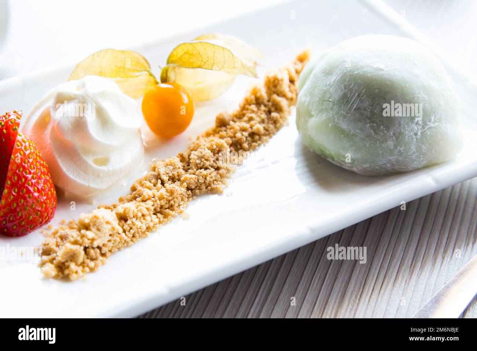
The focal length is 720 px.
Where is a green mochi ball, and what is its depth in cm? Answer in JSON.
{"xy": [379, 106], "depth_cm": 21.6}
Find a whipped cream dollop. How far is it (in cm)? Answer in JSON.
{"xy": [87, 133], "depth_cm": 21.9}
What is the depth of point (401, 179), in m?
0.217
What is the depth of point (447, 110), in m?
0.220
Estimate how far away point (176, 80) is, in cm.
25.2
